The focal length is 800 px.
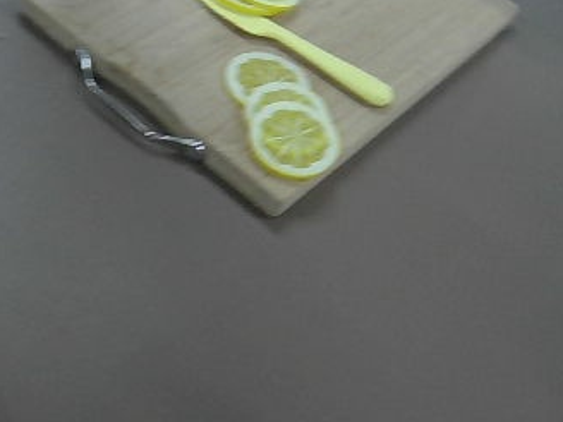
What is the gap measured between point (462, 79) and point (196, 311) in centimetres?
31.2

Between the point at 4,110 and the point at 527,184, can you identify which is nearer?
the point at 4,110

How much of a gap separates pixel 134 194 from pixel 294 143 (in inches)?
4.09

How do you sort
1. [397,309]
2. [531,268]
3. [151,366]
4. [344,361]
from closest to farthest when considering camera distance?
[151,366] < [344,361] < [397,309] < [531,268]

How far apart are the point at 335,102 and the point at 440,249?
12.1 centimetres

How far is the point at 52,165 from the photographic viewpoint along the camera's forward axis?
0.466 m

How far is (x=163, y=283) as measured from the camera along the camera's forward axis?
0.434 metres

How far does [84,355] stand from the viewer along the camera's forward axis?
393 mm

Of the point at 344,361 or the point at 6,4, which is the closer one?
the point at 344,361

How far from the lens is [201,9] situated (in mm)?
571

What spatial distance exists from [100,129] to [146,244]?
9.1 cm

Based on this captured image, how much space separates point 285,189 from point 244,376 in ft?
0.402

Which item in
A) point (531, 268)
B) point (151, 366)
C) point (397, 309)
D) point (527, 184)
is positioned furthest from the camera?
point (527, 184)

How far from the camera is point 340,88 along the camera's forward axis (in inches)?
21.87

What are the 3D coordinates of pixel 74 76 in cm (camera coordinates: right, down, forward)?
(-13.5, -8.8, 51.7)

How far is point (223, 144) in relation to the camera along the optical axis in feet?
1.612

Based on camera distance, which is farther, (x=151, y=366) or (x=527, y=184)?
(x=527, y=184)

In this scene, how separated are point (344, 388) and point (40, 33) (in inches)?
12.20

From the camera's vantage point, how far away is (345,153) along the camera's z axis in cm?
52.2

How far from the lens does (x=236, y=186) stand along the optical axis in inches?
19.26

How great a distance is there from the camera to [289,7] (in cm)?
58.7

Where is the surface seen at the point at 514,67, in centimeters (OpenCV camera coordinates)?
(18.3, -11.3, 65.9)

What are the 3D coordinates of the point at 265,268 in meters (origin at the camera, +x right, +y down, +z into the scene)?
(-0.009, 0.033, 0.461)
